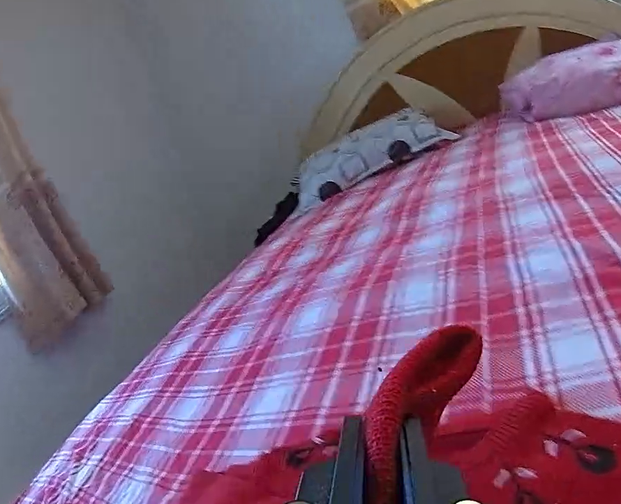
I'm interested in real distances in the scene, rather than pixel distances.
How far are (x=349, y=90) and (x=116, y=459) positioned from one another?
5.565ft

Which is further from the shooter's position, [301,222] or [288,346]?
[301,222]

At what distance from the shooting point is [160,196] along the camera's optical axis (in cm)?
200.9

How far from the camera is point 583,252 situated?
0.41 metres

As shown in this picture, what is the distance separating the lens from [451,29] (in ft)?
4.91

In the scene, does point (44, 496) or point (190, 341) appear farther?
point (190, 341)

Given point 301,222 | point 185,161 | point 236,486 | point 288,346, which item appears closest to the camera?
point 236,486

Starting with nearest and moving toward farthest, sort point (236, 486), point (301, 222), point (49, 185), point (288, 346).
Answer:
point (236, 486) → point (288, 346) → point (301, 222) → point (49, 185)

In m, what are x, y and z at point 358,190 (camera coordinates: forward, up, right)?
(1.352, 0.197, 0.150)

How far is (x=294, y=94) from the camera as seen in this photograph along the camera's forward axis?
1976mm

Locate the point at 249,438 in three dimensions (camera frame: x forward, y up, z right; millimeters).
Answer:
(425, -195, -70)

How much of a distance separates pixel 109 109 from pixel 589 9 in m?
2.12

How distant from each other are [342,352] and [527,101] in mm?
1097

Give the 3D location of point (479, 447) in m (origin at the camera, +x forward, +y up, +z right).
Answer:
(0.253, -0.132, 0.114)

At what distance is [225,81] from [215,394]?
1.90m

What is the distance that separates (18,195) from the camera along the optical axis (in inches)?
52.37

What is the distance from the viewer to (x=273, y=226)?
1983 millimetres

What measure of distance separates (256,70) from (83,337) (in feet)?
4.73

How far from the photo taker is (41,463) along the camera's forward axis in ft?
3.87

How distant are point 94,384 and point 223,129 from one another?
141.0 cm

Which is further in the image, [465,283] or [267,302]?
[267,302]

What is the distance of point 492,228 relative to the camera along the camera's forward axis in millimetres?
603

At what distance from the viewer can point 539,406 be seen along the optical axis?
0.25 metres
